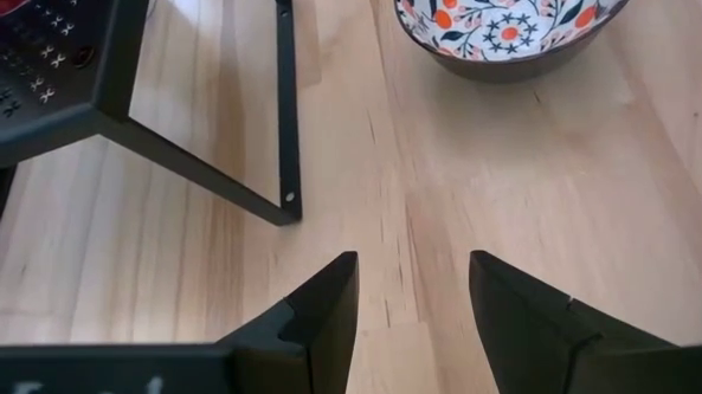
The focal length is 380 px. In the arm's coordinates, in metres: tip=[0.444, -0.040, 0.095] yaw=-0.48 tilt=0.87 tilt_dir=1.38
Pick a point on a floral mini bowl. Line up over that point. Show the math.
Floral mini bowl: at (501, 34)
Going straight down, the gripper lands at: (465, 326)
Error right in the picture ~ 0.043 m
Error up in the picture ~ 0.167 m
Picture right, in the arm's axes = (cos(yaw), sin(yaw)) = (cos(-0.48), sin(-0.48)) = (0.887, -0.462)
Picture up, in the arm's axes = (-sin(yaw), cos(yaw)) = (0.462, 0.887)
Move = error right * picture right + error up * picture up = 0.043 * (0.887, -0.462) + 0.167 * (0.462, 0.887) = (0.115, 0.128) m
Goal = tip + move = (0.444, -0.040) + (0.115, 0.128) = (0.559, 0.088) m
Distance to move = sqrt(0.115**2 + 0.128**2) = 0.172 m
Already lined up (within 0.02 m)? 0.172 >= 0.02, so no
